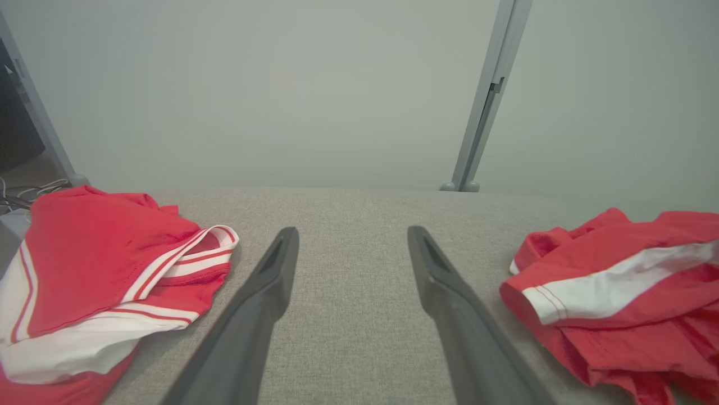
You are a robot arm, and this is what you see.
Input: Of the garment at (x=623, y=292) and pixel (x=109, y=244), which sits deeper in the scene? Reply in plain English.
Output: That's pixel (x=109, y=244).
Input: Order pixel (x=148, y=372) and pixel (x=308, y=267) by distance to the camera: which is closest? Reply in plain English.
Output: Pretty sure it's pixel (x=148, y=372).
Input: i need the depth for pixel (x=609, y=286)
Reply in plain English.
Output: Roughly 0.187 m.
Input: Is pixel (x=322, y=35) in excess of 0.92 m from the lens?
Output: No
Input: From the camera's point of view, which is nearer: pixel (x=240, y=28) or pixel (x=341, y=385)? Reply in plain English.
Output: Pixel (x=341, y=385), it seems.
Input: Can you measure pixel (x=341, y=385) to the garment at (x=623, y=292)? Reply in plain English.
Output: 0.206 m or so.
